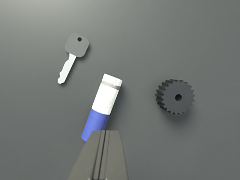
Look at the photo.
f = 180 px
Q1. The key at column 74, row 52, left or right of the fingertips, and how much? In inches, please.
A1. left: 1.4

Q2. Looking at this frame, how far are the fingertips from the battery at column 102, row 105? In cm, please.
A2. 4.8

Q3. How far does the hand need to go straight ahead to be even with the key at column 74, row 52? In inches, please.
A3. 2.8

